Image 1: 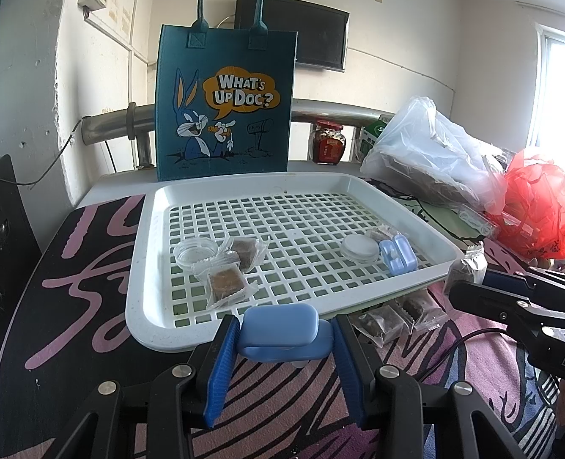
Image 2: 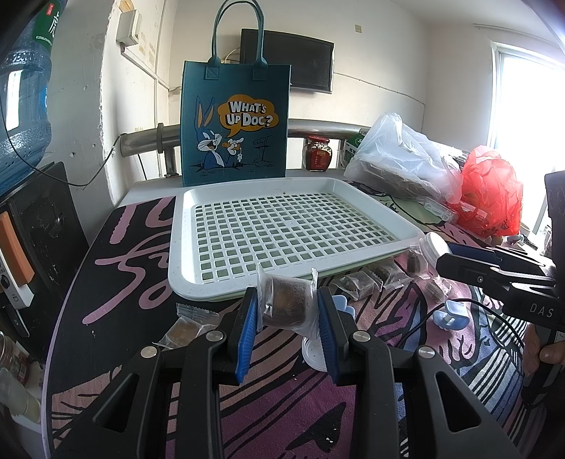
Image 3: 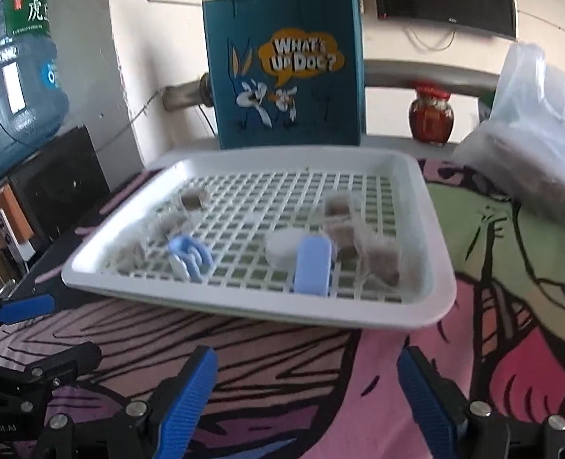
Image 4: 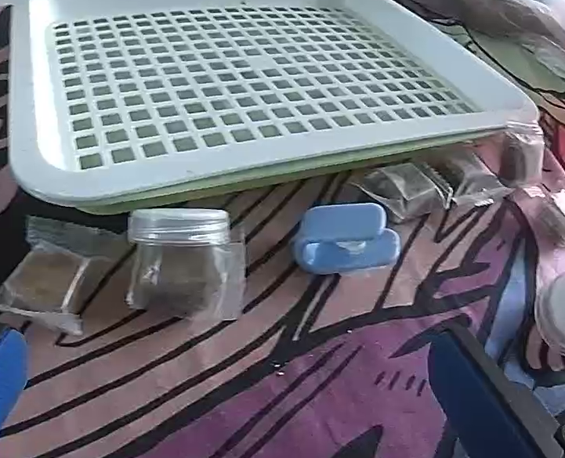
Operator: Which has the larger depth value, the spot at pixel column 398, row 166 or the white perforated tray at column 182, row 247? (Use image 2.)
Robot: The spot at pixel column 398, row 166
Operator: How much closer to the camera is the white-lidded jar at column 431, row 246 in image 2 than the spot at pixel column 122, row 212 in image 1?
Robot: 6.5 inches
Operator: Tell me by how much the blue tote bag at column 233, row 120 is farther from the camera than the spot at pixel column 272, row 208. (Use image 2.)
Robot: 4.2 inches
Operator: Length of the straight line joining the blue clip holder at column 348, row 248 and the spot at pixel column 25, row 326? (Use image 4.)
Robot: 5.1 inches
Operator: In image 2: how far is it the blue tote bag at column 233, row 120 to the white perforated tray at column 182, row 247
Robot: 14.5 inches
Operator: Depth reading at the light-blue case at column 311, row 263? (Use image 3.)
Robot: 6.9 inches
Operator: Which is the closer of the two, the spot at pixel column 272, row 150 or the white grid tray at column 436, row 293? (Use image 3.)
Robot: The white grid tray at column 436, row 293
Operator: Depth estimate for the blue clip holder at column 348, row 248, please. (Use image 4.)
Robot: 7.7 inches
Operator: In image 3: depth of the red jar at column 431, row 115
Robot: 17.0 inches
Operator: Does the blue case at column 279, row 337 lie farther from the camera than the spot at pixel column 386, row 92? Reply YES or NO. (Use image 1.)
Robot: NO
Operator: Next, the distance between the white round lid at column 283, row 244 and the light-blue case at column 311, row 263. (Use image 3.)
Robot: 1.9 inches
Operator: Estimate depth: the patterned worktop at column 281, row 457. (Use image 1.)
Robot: 4.0 inches
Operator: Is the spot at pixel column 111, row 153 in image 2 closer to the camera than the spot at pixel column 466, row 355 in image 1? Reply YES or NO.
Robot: NO
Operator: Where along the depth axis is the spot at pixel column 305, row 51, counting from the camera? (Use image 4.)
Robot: 13.3 inches
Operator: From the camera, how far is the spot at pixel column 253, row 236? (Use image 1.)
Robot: 10.7 inches
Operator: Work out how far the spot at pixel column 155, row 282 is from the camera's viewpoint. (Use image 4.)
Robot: 6.7 inches
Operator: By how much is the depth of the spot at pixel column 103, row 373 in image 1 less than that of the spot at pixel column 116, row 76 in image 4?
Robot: 5.7 inches
